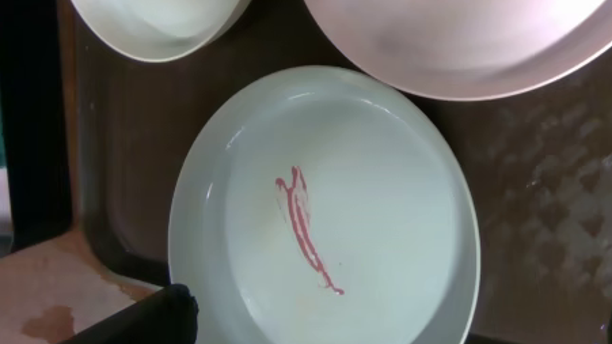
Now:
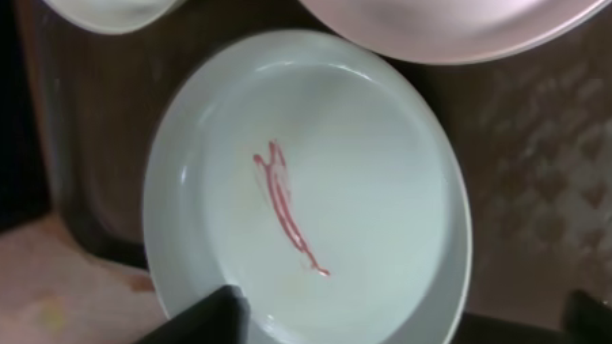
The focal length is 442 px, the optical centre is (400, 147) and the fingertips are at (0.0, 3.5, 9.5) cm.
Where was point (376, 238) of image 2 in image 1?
[389, 259]
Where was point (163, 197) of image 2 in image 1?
[187, 216]
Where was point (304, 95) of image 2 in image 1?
[326, 125]
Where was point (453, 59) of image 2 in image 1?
[467, 97]
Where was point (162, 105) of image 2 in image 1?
[191, 130]
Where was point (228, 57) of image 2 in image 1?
[258, 88]
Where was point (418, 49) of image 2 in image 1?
[435, 87]
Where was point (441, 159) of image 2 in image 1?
[453, 185]
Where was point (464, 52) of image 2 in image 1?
[478, 91]
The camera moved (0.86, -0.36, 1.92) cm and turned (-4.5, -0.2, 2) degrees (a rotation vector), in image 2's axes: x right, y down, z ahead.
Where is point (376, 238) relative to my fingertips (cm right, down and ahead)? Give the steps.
Match in image 1: (389, 259)
Lens distortion: small
Corrected for the turn = (389, 259) rotated by (4.5, 0.2, -2) degrees = (394, 223)
Disparity in x = 394 - 376 = 18 px
Pixels from centre = 394 - 400 = -6 px
Depth = (focal length · move right - pixels from centre · move ahead) / disparity = (442 · 0.86 - (-6) · 1.92) / 18 = (380.12 - (-11.52)) / 18 = 391.64 / 18 = 21.8 cm
Right of the camera = (x - centre x) · depth / focal length = (376 - 400) · 21.8 / 442 = -1.2 cm
Down from the camera = (y - centre y) · depth / focal length = (238 - 147) · 21.8 / 442 = 4.5 cm
Offset = (right, down, depth) - fingertips = (-1.2, 4.5, 21.8) - (0.0, 3.5, 9.5) = (-1.2, 1.0, 12.3) cm
Is that point where the fingertips would close? no
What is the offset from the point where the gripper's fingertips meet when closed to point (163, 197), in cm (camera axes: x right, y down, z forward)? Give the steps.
Match in image 1: (187, 216)
Lens distortion: small
Corrected for the turn = (187, 216) rotated by (4.5, 0.2, -2) degrees = (193, 188)
Disparity in x = 193 - 163 = 30 px
Pixels from centre = 193 - 400 = -207 px
Depth = (focal length · move right - pixels from centre · move ahead) / disparity = (442 · 0.86 - (-207) · 1.92) / 30 = (380.12 - (-397.44)) / 30 = 777.56 / 30 = 25.9 cm
Right of the camera = (x - centre x) · depth / focal length = (163 - 400) · 25.9 / 442 = -13.9 cm
Down from the camera = (y - centre y) · depth / focal length = (197 - 147) · 25.9 / 442 = 2.9 cm
Offset = (right, down, depth) - fingertips = (-13.9, 2.9, 25.9) - (0.0, 3.5, 9.5) = (-13.9, -0.6, 16.4) cm
Is that point where the fingertips would close? no
